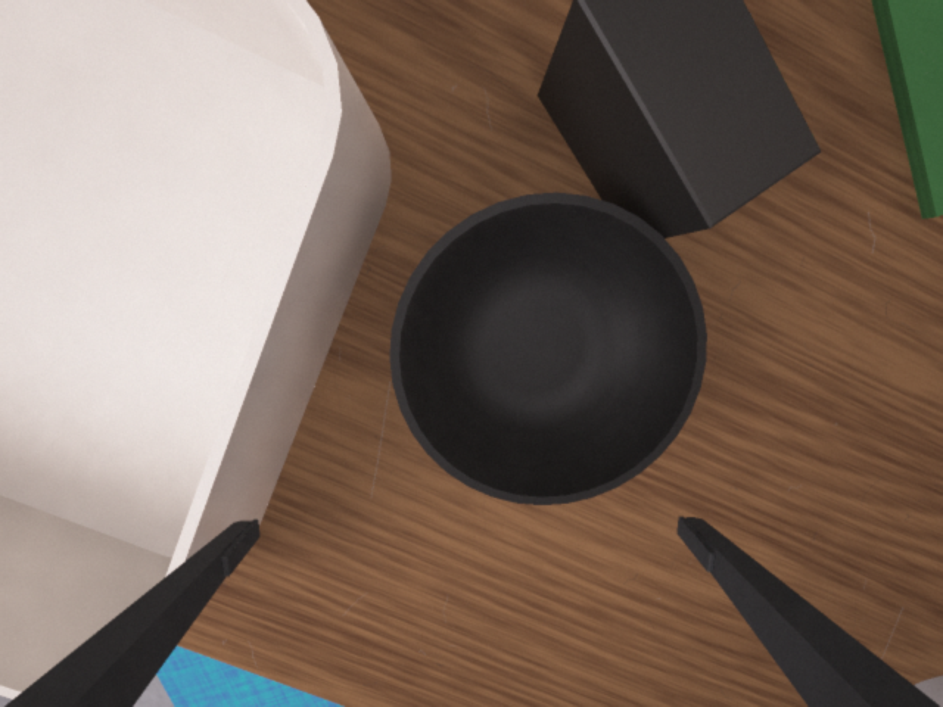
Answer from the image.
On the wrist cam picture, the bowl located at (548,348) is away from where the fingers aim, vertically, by 34mm up.
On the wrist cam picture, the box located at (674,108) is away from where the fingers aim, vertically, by 101mm up.
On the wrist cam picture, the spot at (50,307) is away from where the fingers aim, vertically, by 49mm up.
